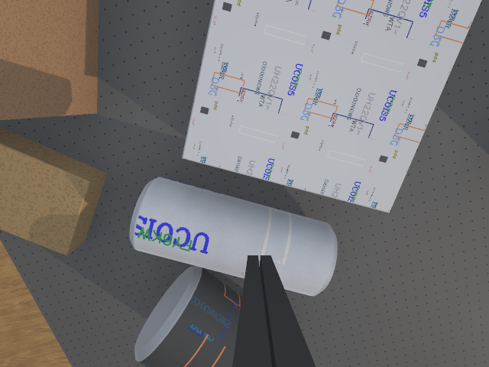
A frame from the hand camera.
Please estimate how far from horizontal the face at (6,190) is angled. 0 degrees.
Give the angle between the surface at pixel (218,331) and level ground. 48 degrees.
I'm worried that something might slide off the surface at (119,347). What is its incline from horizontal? 0 degrees.
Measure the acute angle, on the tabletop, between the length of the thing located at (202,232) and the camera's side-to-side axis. 16 degrees.
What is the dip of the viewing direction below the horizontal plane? 74 degrees.
